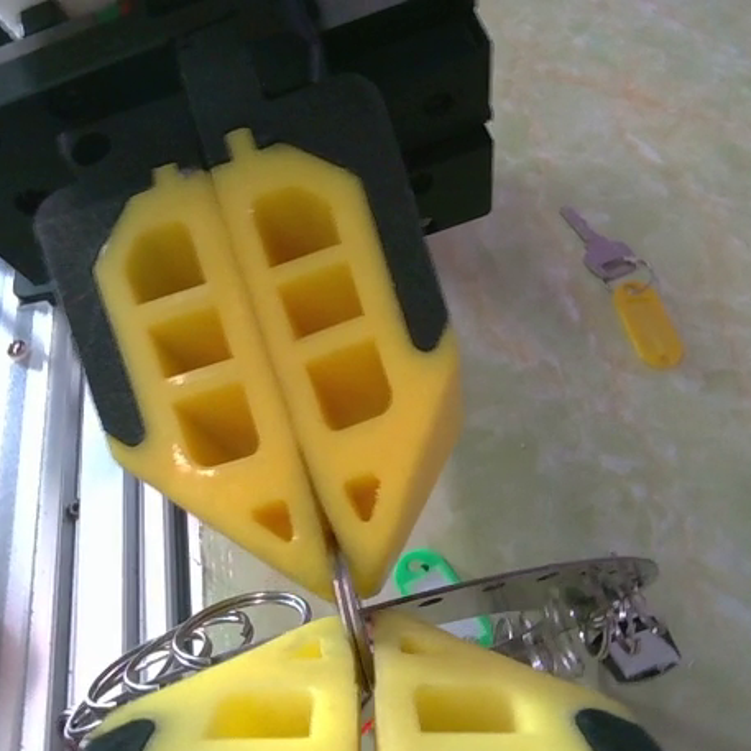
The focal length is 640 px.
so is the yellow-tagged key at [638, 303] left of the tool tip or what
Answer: No
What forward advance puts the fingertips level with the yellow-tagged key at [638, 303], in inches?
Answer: 9.1 inches
